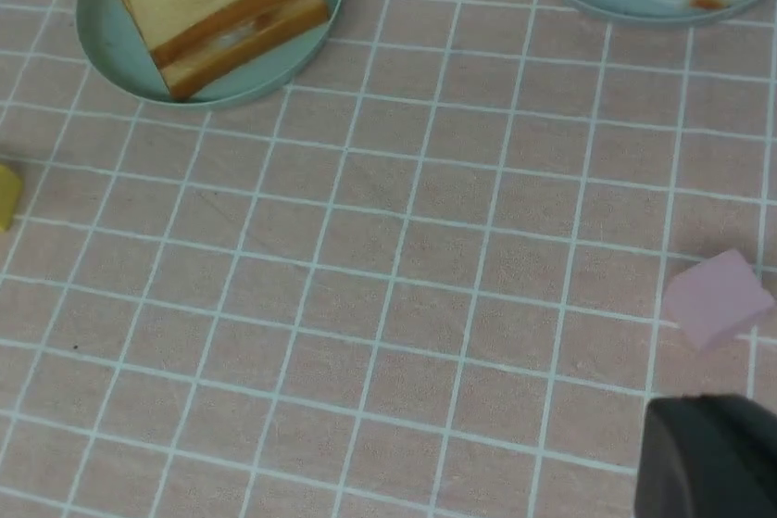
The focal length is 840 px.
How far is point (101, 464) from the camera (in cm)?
46.3
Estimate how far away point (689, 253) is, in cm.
45.6
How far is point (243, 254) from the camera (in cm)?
50.0
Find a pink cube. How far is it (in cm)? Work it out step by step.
Position in the image: (716, 301)
Opposite edges: (679, 326), (753, 273)
Size in the image = √((753 - 679)² + (326 - 273)²) = 91 px
Physical size ≈ 4.3 cm
Distance = focal length · physical size / size in the image = 840 · 4.3 / 91 = 39.7 cm
